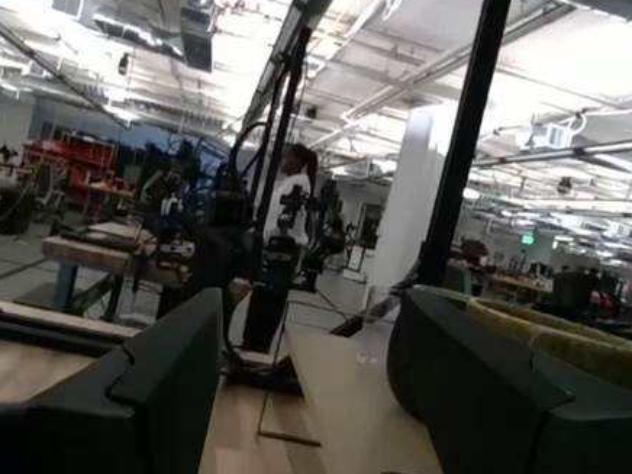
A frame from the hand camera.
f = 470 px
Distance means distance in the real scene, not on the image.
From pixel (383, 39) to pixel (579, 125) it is 2.20 m.
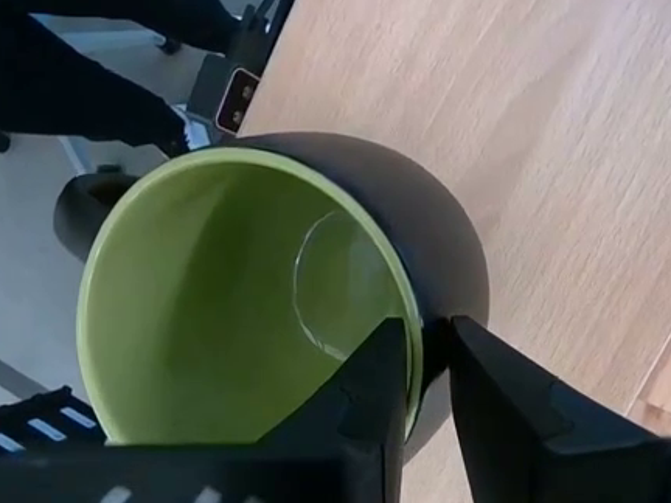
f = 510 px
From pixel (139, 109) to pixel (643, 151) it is 0.97 m.
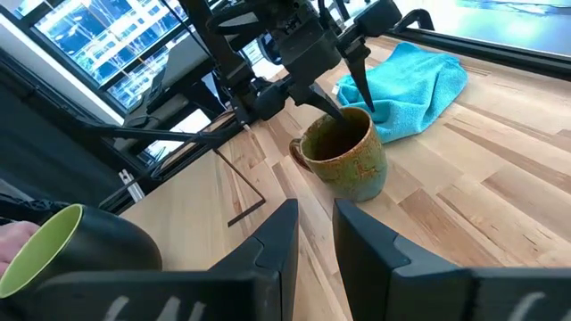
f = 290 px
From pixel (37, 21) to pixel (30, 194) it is 1.87 m.
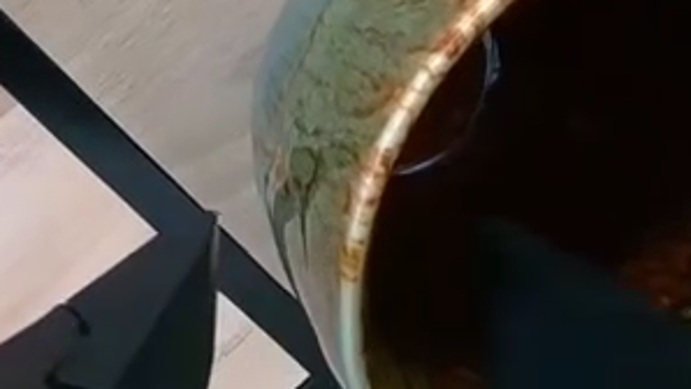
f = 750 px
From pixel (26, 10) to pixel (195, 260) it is 0.11 m.
